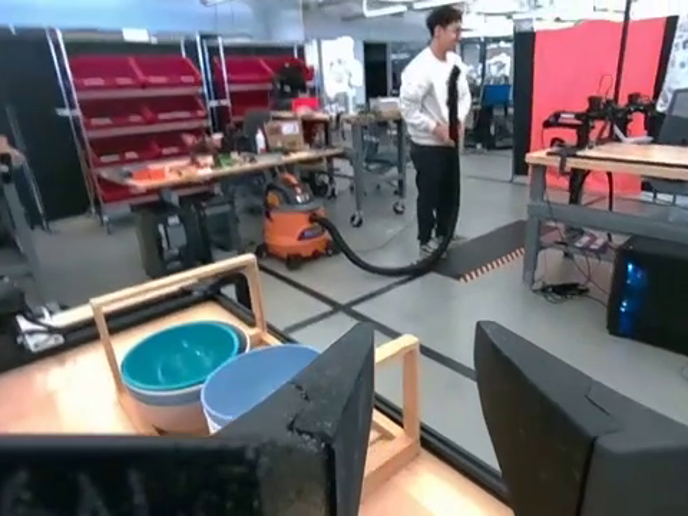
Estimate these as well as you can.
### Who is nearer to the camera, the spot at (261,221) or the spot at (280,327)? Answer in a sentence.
The spot at (280,327) is the nearer one.

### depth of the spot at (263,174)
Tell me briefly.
Approximately 11.9 ft.

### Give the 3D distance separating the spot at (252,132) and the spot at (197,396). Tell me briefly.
Estimated: 11.4 ft.

